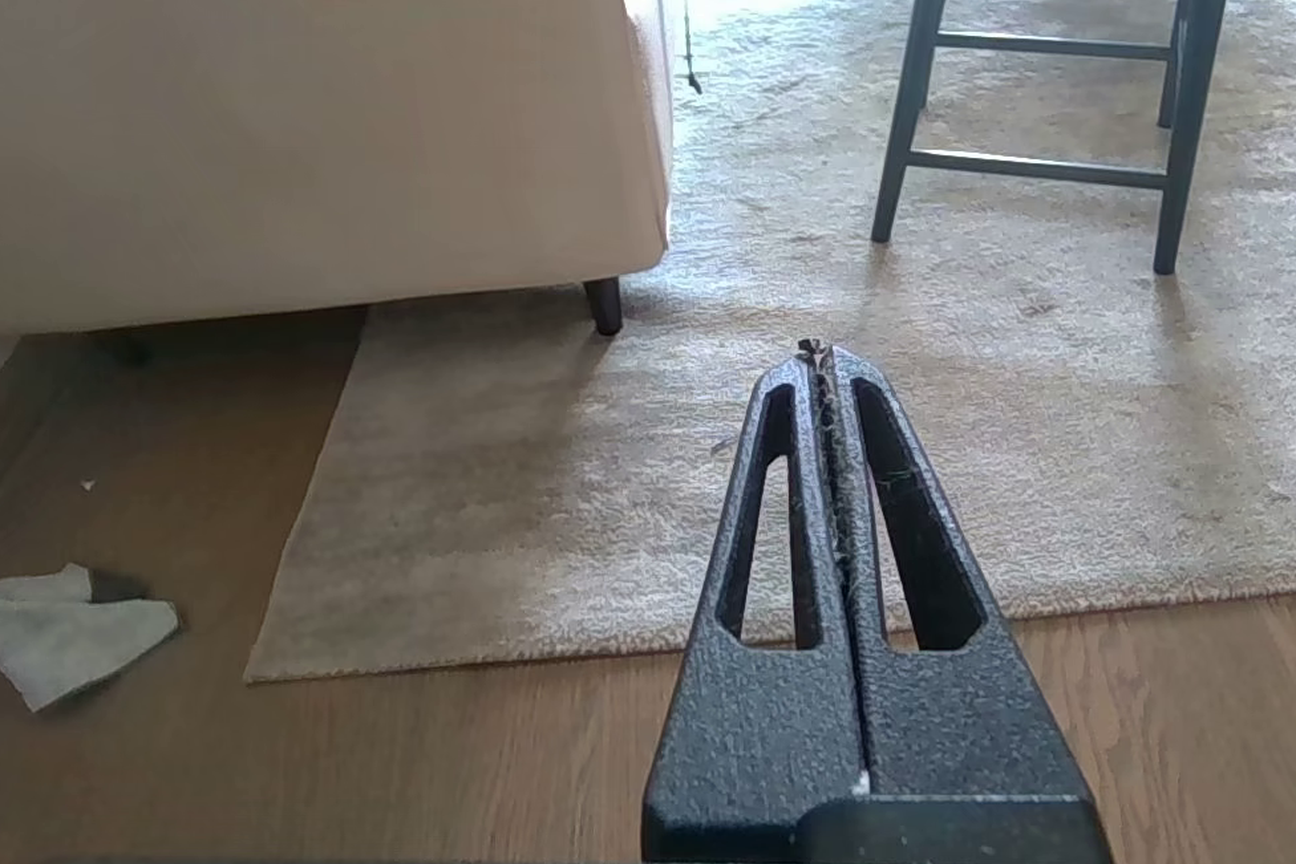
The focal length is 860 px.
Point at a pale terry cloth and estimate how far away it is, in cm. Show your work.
Position in the image: (60, 639)
Opposite edges: (53, 574), (102, 680)
Size in pixels = √((102 - 53)² + (680 - 574)²) = 117 px
True size ≈ 12.1 cm
Depth = focal length · true size / size in pixels = 860 · 12.1 / 117 = 88.9 cm
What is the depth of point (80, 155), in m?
0.809
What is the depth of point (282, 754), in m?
0.784
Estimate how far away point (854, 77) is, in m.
1.472
